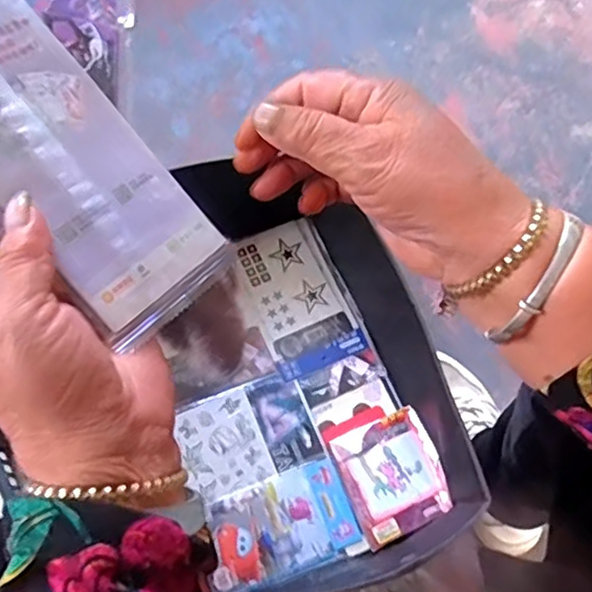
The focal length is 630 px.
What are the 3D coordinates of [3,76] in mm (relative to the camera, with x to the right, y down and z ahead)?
(-124, -93, 266)

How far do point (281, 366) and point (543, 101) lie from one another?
0.594 metres

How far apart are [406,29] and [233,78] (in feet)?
1.017

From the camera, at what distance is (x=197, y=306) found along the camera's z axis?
1.157 feet

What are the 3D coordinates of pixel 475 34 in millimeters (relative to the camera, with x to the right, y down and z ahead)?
(294, -430, 1032)

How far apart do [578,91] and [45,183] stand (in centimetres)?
94.3

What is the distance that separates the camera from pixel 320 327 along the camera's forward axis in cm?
77.9

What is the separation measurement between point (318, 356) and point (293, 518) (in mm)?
190

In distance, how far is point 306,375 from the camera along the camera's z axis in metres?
0.755

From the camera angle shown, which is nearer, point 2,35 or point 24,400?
point 24,400

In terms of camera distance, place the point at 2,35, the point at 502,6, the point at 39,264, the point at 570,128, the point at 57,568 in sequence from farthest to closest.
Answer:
the point at 502,6, the point at 570,128, the point at 2,35, the point at 39,264, the point at 57,568

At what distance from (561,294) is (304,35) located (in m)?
0.894

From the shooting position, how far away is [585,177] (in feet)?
3.016

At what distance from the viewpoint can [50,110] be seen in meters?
0.275

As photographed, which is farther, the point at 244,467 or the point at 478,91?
the point at 478,91

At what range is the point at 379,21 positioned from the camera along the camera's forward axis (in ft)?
3.486

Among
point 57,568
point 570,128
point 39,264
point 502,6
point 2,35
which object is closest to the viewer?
point 57,568

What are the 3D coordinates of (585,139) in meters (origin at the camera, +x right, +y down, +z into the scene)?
(0.437, -0.237, 0.950)

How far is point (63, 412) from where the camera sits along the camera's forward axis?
0.228 metres

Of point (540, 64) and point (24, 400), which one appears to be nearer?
point (24, 400)

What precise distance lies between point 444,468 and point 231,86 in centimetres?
62.4

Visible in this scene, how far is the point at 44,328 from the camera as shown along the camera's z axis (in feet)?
0.745

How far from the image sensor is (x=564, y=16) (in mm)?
1052
